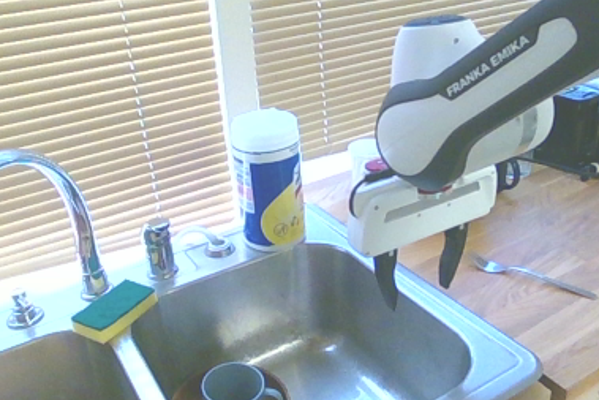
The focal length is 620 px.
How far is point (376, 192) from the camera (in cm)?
68.0
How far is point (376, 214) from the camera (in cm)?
67.9
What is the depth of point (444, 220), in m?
0.737
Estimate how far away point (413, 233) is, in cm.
71.8
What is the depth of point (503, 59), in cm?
45.8
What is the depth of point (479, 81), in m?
0.478
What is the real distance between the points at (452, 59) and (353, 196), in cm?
17.8
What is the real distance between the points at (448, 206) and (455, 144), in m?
0.238
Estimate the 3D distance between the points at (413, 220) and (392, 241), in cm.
3.4
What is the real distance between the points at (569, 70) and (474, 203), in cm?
34.8
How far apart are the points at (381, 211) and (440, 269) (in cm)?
17.7
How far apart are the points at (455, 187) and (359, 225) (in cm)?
13.3
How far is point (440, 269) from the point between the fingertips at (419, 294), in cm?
4.5
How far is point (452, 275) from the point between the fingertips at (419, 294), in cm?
4.9
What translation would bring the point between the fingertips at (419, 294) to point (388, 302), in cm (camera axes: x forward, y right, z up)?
-2.2, -4.3, -0.5
